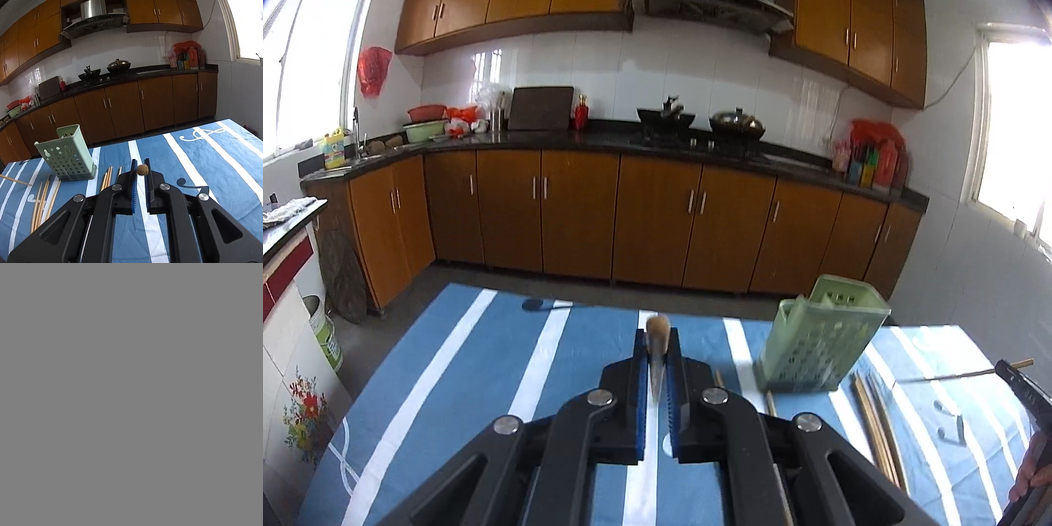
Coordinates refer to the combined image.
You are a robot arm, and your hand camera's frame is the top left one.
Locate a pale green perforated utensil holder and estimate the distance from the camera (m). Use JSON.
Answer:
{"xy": [68, 156], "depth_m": 0.269}

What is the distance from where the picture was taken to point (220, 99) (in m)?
1.377

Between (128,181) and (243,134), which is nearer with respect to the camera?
(128,181)

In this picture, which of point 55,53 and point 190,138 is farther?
point 55,53

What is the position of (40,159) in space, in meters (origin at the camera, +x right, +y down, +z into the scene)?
(-0.395, 0.119, 0.423)

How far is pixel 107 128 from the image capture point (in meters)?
1.498

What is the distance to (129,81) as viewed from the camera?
126.9 centimetres

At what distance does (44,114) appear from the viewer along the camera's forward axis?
128.5cm

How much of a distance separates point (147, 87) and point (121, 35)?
995mm

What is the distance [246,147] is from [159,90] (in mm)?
1190

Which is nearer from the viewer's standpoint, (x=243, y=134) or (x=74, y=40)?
(x=243, y=134)

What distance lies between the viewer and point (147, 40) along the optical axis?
59.13 inches

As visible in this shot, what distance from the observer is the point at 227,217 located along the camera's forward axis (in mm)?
36

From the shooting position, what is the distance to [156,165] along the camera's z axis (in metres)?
0.320

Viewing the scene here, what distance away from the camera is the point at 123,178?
0.282 feet

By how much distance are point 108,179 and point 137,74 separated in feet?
5.047

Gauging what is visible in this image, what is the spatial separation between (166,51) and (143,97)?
3.182 ft

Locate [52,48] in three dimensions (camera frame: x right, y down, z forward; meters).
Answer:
(-1.087, -1.099, 1.148)
